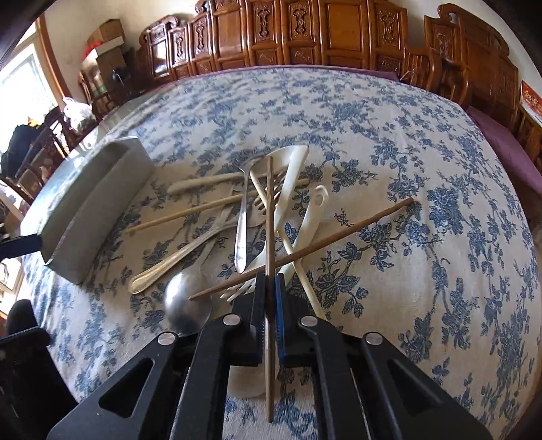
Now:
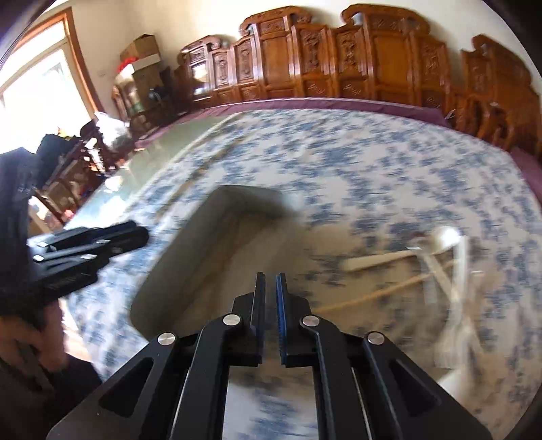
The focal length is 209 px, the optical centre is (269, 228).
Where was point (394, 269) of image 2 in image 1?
[215, 190]
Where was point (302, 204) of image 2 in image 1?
[168, 148]
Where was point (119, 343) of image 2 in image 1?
[42, 275]
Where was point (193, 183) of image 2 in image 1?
hidden
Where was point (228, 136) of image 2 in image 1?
[153, 106]
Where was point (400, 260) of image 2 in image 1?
[224, 182]
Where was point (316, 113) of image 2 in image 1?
[236, 75]
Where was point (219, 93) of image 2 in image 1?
[176, 69]
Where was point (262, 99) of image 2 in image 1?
[213, 71]
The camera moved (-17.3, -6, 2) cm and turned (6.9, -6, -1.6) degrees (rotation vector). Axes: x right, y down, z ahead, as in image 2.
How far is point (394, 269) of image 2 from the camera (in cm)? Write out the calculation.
In image 1: (215, 190)
Lens distortion: too large to triangulate
Depth by eye ≈ 19.9 cm
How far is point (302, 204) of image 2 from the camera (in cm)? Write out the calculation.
In image 1: (168, 148)
Lens distortion: too large to triangulate
Depth by eye ≈ 29.5 cm
